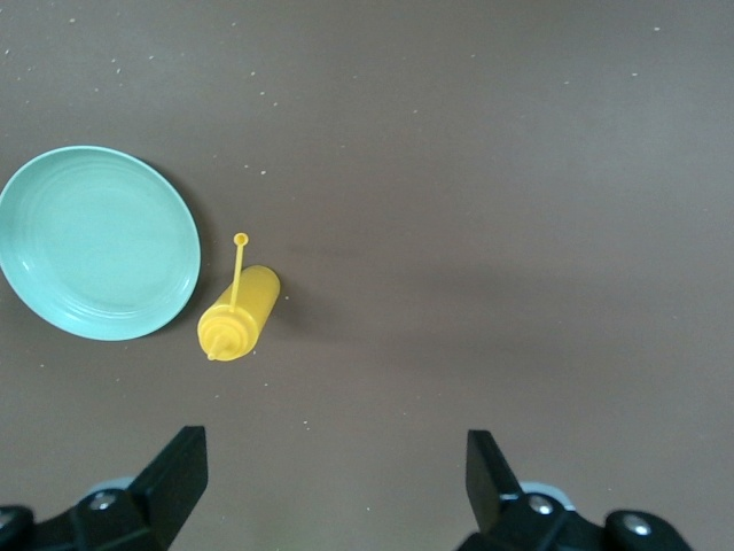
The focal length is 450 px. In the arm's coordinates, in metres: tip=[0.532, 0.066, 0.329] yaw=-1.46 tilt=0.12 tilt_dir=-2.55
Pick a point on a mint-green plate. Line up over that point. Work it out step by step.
Mint-green plate: pixel (100, 255)
Spot straight below the gripper: (339, 264)
Gap right in the image ≈ -0.251 m
Gap up in the image ≈ 0.016 m
Image right, in the arm's axes = (cos(yaw), sin(yaw)) = (cos(-1.46), sin(-1.46)) = (0.111, -0.994)
Image up, in the arm's axes = (-sin(yaw), cos(yaw)) = (0.994, 0.111)
Move = gap right * image right + gap up * image up = -0.251 * (0.111, -0.994) + 0.016 * (0.994, 0.111) = (-0.012, 0.251) m
Goal = tip + move = (0.532, 0.066) + (-0.012, 0.251) = (0.520, 0.317) m
Length of the move = sqrt((-0.012)^2 + 0.251^2) = 0.251 m
Lined up already (within 0.02 m)? 0.251 >= 0.02, so no
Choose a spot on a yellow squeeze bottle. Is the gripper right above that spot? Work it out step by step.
Yellow squeeze bottle: pixel (231, 326)
Spot straight below the gripper: (339, 264)
Gap right in the image ≈ -0.083 m
Gap up in the image ≈ -0.018 m
Image right, in the arm's axes = (cos(yaw), sin(yaw)) = (cos(-1.46), sin(-1.46)) = (0.111, -0.994)
Image up, in the arm's axes = (-sin(yaw), cos(yaw)) = (0.994, 0.111)
Move = gap right * image right + gap up * image up = -0.083 * (0.111, -0.994) + (-0.018) * (0.994, 0.111) = (-0.027, 0.081) m
Goal = tip + move = (0.532, 0.066) + (-0.027, 0.081) = (0.505, 0.147) m
Length of the move = sqrt((-0.027)^2 + 0.081^2) = 0.085 m
Lined up (within 0.02 m)? 0.085 >= 0.02, so no
